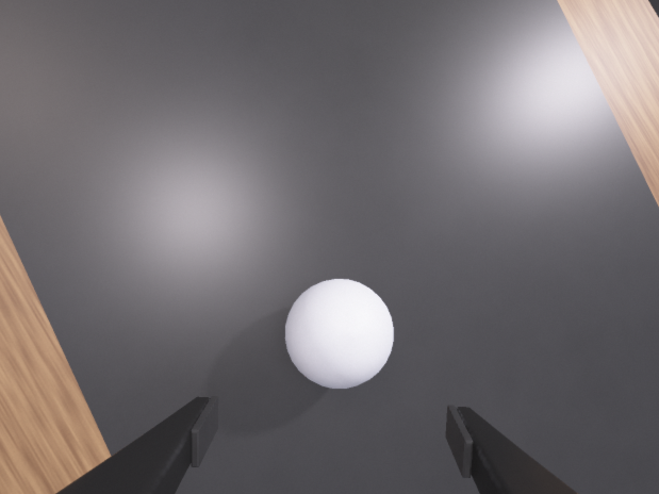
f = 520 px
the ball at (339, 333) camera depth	200 millimetres
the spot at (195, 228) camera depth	238 millimetres
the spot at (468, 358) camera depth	260 millimetres
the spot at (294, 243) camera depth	247 millimetres
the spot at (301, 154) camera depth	254 millimetres
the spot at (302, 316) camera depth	208 millimetres
